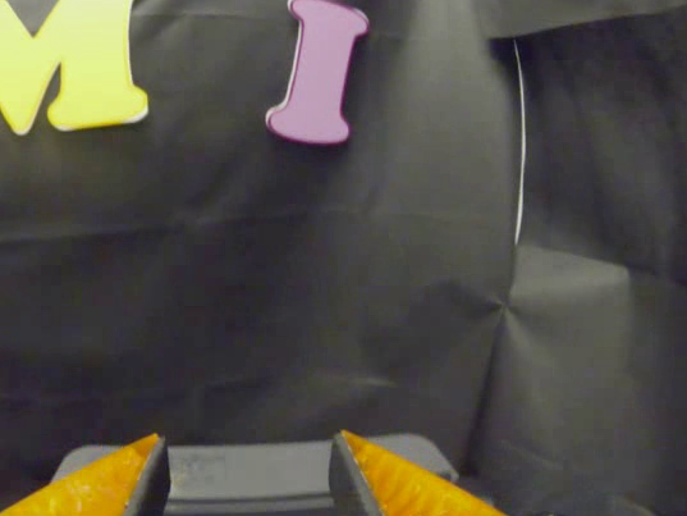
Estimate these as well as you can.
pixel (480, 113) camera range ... 61.8 cm.
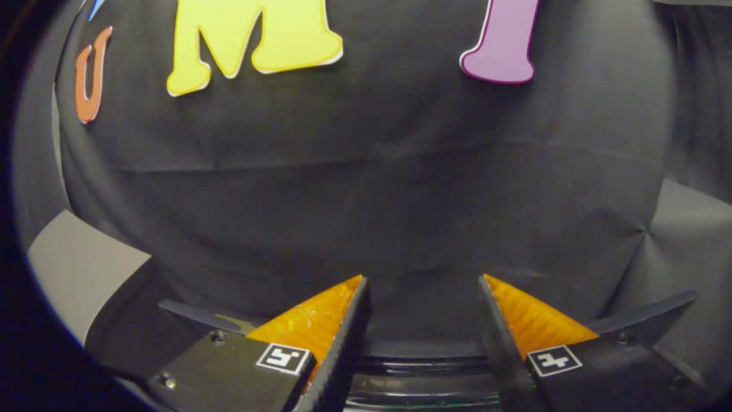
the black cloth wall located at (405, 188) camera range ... 47.2 cm.
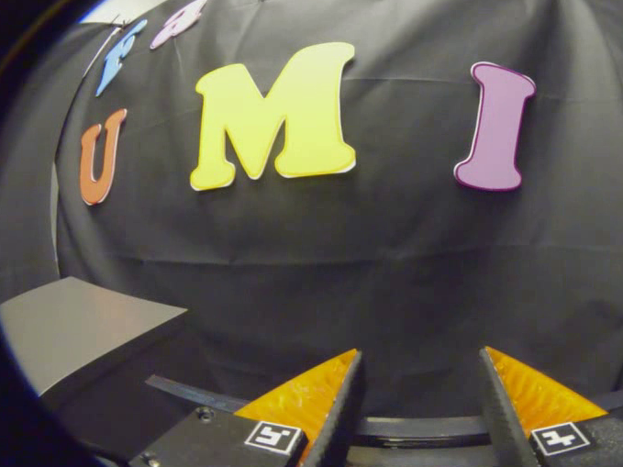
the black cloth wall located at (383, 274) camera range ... 52.6 cm.
